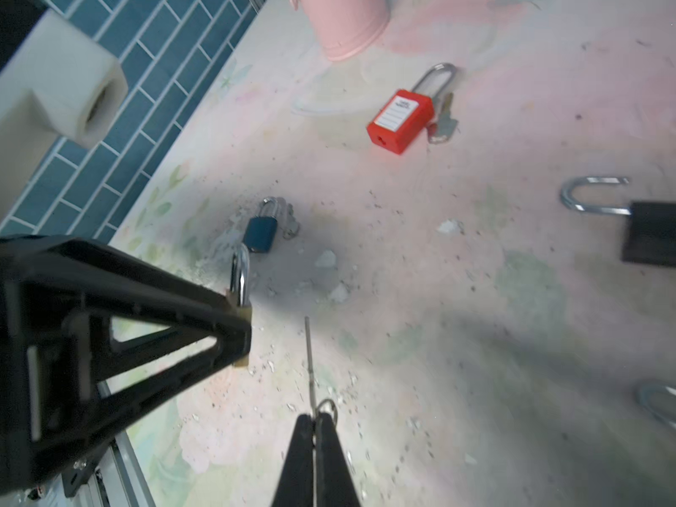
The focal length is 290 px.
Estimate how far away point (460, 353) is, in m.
0.174
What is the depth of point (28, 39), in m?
0.086
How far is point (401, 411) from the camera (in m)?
0.178
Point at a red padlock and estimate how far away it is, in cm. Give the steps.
Pixel: (407, 113)
Edges: (379, 145), (451, 64)
Span in the image = sqrt((451 - 379)**2 + (145 - 64)**2) = 108 px
Real span ~ 9.9 cm
Distance = focal length * real span / span in the image = 290 * 9.9 / 108 = 26.6 cm
